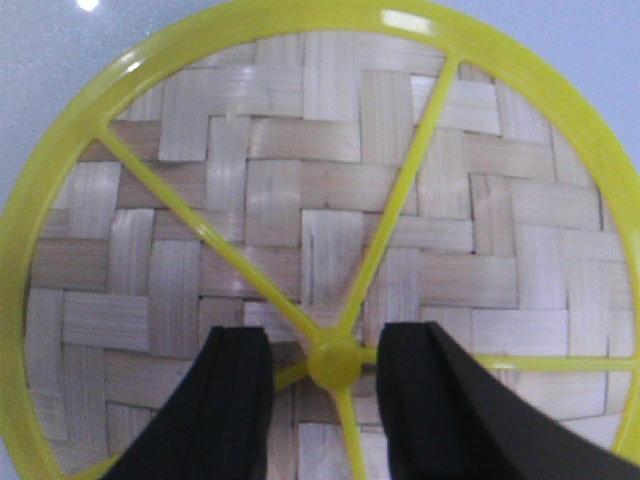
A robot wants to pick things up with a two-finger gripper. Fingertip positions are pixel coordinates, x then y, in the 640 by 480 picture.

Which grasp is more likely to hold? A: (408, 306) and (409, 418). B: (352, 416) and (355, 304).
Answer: B

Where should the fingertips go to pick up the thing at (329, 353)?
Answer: [[268, 357], [400, 359]]

